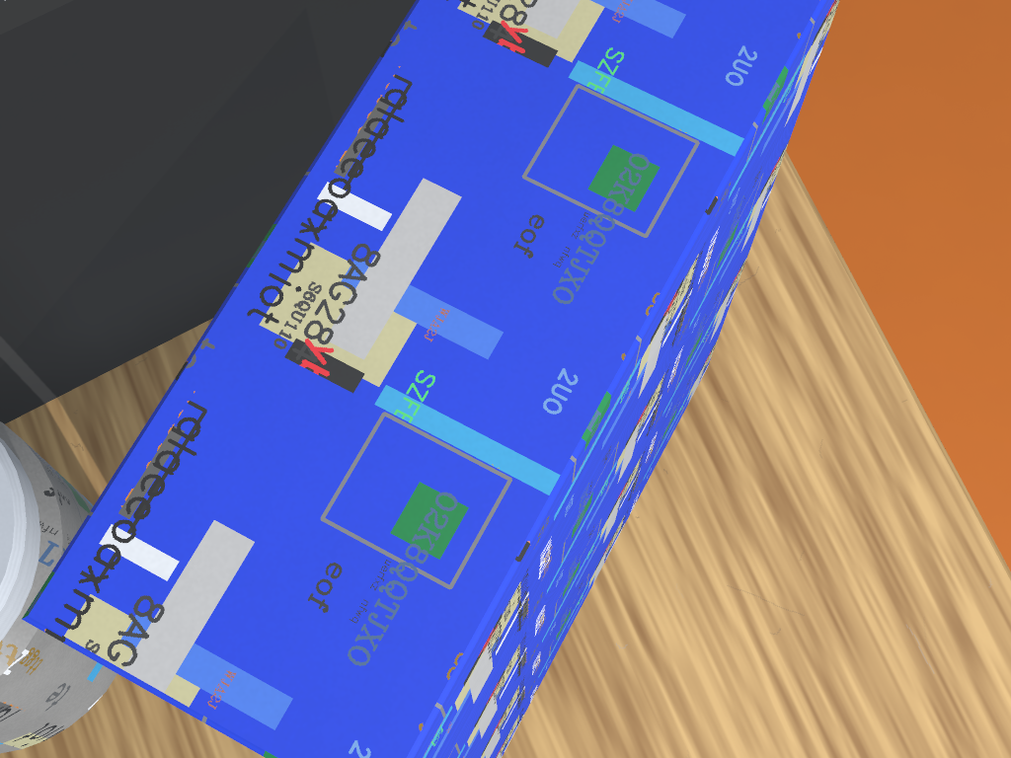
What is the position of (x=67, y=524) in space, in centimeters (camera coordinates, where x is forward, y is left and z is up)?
(36.9, 10.3, -3.4)

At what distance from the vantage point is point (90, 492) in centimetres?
44.9

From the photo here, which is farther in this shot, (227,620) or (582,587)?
(582,587)

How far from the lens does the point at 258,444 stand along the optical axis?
0.735ft

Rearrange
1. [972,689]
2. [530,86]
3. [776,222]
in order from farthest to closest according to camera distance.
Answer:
[776,222] > [972,689] > [530,86]

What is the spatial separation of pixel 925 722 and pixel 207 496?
0.884ft

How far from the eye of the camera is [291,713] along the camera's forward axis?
212 millimetres

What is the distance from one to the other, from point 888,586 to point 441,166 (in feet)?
0.819

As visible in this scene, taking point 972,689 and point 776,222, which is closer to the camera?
point 972,689

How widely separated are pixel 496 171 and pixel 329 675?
0.079 m

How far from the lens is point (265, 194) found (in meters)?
0.415

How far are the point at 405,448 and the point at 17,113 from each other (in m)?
0.150

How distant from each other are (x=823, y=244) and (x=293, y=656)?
29.6 centimetres

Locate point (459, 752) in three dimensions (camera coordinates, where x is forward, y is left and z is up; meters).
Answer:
(0.280, 0.008, -0.067)

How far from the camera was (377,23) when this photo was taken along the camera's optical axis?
369 mm

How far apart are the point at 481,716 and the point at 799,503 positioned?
184 mm

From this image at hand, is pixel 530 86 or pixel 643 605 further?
pixel 643 605

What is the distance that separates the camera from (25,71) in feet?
1.038

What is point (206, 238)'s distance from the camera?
1.375ft

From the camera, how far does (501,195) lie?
0.236 metres

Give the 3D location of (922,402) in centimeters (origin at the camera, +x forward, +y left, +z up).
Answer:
(109.6, -29.1, -1.6)

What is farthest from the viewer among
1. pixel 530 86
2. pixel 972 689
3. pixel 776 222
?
pixel 776 222

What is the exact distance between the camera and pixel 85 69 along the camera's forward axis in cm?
32.6
